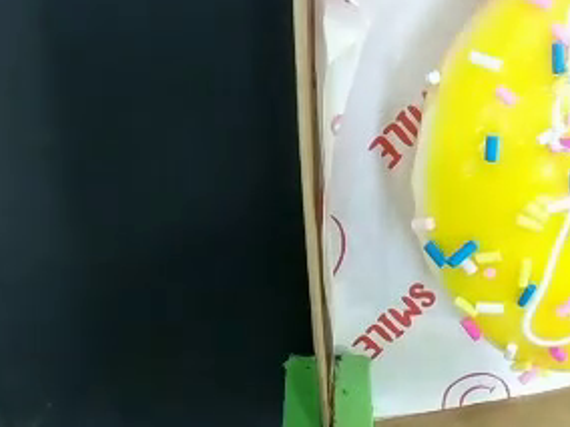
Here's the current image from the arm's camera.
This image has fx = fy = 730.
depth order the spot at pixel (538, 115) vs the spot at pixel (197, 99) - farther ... the spot at pixel (197, 99)
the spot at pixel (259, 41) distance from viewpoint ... 13.8 cm
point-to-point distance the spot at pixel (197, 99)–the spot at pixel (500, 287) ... 6.8 cm
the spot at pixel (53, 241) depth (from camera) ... 14.6 cm
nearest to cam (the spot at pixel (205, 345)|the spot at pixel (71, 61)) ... the spot at pixel (71, 61)
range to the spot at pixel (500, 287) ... 12.0 cm
